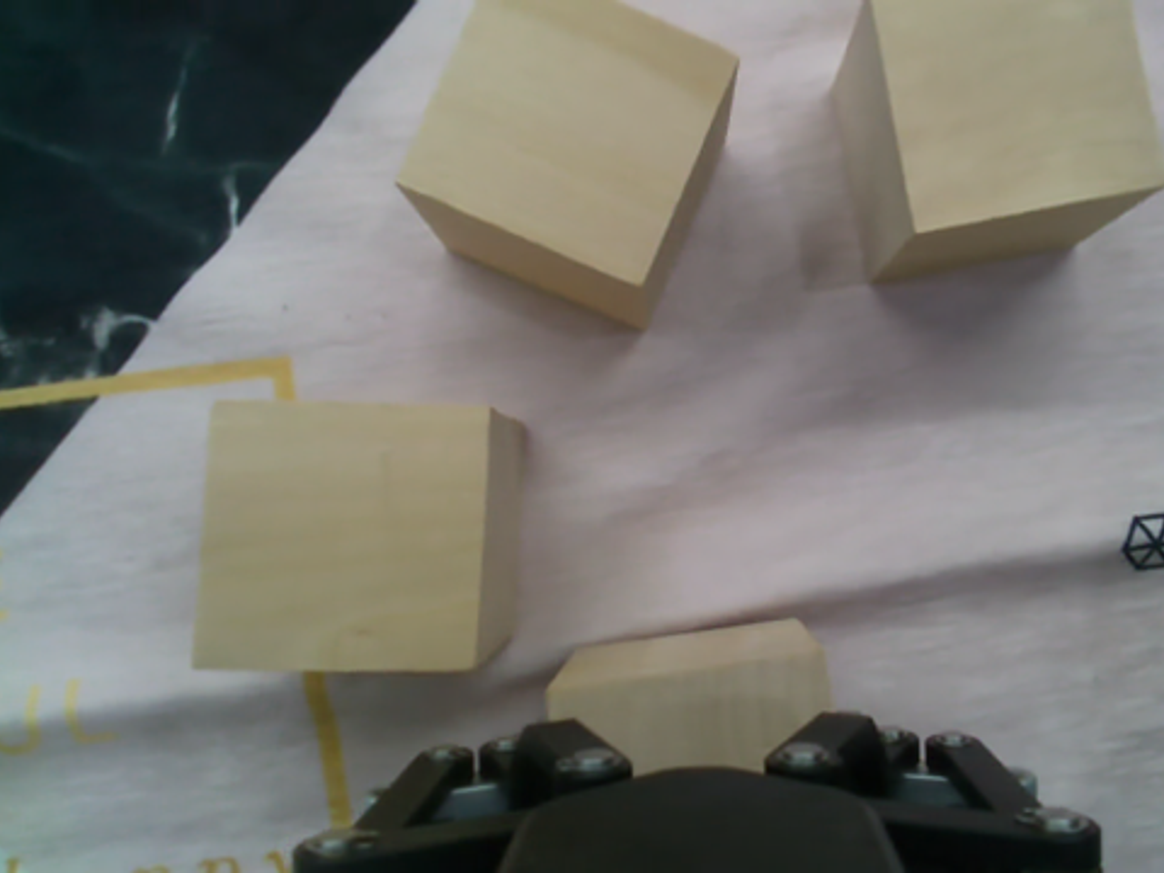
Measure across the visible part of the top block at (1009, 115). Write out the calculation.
Actual size: about 7.5 cm
Opposite edges: (845, 147), (1145, 90)
Apparent size = sqrt((1145 - 845)^2 + (147 - 90)^2) = 305 px
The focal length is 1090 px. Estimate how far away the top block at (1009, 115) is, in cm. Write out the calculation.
Depth = focal length * actual size / apparent size = 1090 * 7.5 / 305 = 26.8 cm
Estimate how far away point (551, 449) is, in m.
0.300
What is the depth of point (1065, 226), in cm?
27.7
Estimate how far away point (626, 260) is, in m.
0.246
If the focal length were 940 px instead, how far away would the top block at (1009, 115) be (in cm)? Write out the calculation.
Depth = focal length * actual size / apparent size = 940 * 7.5 / 305 = 23.1 cm
